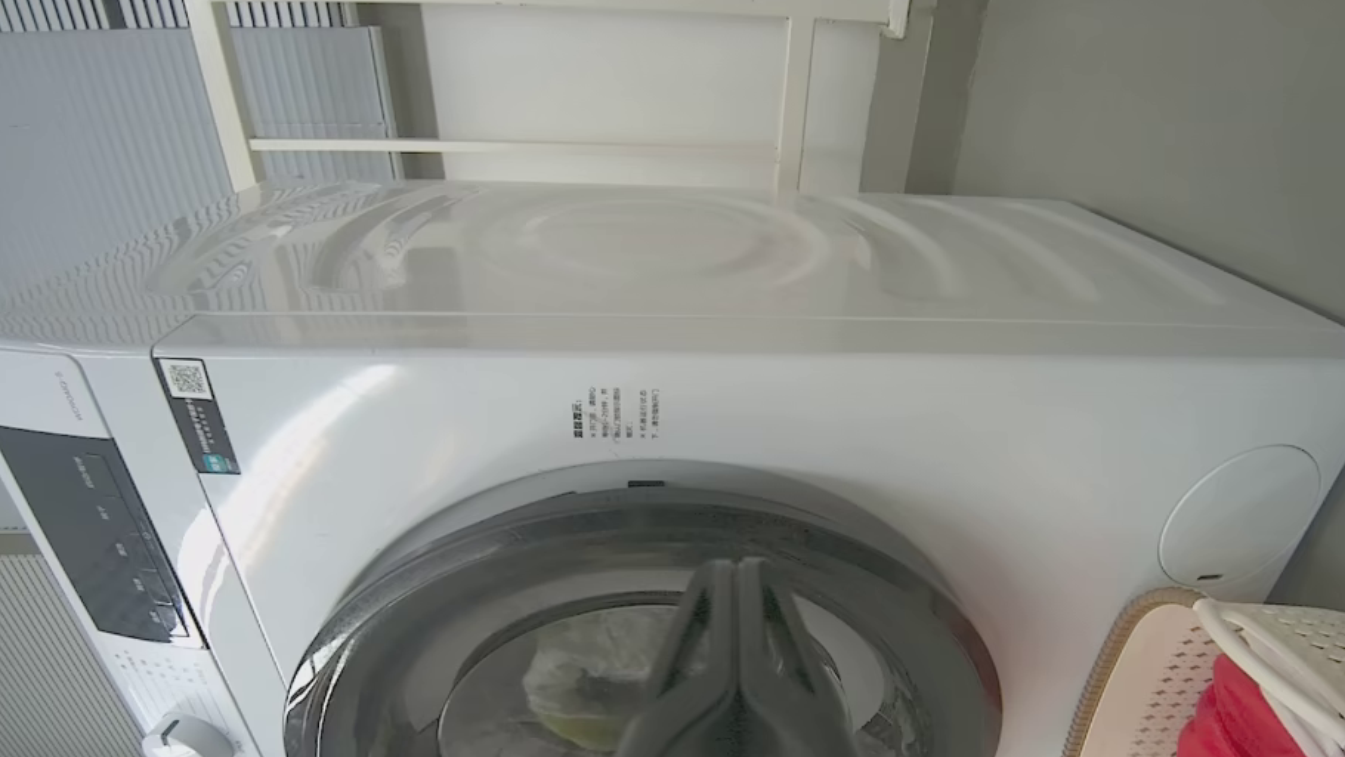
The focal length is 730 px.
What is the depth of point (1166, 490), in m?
0.405
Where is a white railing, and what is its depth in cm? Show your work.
Location: (797, 2)
Edges: (200, 64), (810, 64)
Apparent size = 810 - 200 = 610 px
Real size ≈ 72.7 cm
Depth = focal length * real size / apparent size = 730 * 72.7 / 610 = 87.0 cm
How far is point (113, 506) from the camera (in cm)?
38.3
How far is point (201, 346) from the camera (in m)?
0.350
